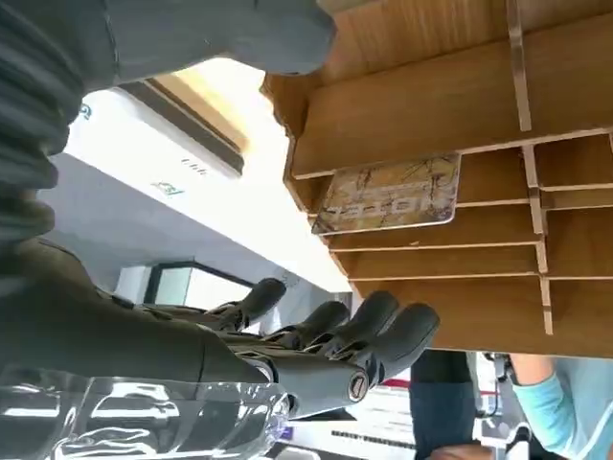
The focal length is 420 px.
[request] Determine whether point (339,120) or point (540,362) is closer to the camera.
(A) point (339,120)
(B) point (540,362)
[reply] (A)
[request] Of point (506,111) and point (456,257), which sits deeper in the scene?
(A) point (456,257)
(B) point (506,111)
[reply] (A)
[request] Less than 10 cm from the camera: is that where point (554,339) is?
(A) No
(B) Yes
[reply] (A)
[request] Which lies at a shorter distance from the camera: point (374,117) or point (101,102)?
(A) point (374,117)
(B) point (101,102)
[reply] (A)
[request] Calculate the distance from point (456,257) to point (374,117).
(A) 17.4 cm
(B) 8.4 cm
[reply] (B)
